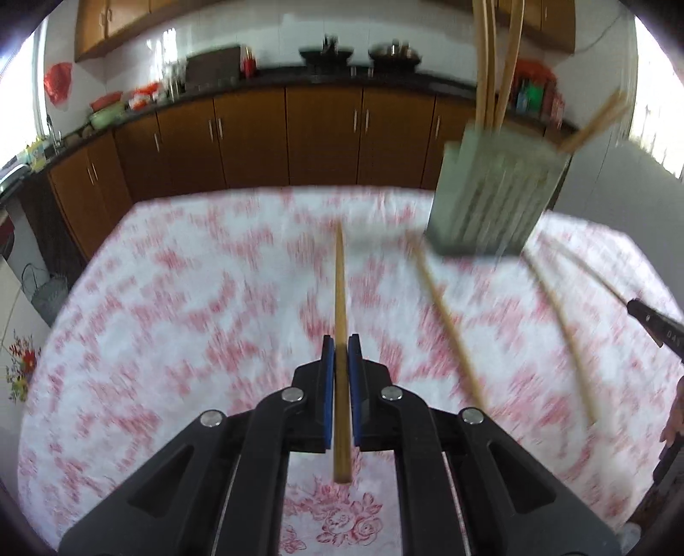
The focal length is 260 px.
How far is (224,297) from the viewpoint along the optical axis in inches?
8.21

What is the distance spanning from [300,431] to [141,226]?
0.363m

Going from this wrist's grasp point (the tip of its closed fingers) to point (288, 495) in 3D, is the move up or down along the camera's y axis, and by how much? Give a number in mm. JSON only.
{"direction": "down", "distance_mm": 87}

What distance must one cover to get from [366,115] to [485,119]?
3.801 ft

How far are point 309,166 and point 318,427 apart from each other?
137.6 centimetres

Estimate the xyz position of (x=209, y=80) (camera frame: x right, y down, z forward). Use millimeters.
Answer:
(-864, -1309, 1194)

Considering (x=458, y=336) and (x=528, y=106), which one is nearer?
(x=458, y=336)

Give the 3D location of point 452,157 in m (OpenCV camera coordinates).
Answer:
(0.101, -0.109, 0.202)

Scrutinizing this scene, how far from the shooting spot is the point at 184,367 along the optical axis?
0.160 meters

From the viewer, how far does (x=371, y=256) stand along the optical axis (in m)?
0.254

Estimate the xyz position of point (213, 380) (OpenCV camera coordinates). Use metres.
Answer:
(-0.087, 0.070, 0.156)

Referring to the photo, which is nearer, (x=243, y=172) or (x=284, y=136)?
(x=284, y=136)

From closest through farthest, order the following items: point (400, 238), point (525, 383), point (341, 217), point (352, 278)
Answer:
point (525, 383)
point (352, 278)
point (400, 238)
point (341, 217)

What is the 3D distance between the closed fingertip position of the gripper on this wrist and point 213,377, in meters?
0.097

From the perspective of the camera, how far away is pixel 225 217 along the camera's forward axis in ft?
0.973

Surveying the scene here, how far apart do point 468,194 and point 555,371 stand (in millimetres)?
177

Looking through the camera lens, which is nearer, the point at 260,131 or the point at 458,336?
the point at 458,336

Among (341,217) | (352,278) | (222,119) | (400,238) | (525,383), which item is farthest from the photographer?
(222,119)

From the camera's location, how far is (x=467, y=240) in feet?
0.800

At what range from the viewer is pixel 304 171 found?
1299 mm

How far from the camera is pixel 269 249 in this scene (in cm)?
25.5

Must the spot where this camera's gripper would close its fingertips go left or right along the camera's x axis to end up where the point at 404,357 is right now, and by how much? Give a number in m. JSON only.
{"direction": "right", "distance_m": 0.046}

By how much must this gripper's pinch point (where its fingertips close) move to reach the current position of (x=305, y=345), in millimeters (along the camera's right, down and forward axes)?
(-25, 12, 52)

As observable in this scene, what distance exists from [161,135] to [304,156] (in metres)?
0.836

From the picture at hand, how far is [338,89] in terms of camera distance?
99.5cm

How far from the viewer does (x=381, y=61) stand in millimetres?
1049

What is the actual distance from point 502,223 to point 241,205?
0.310 m
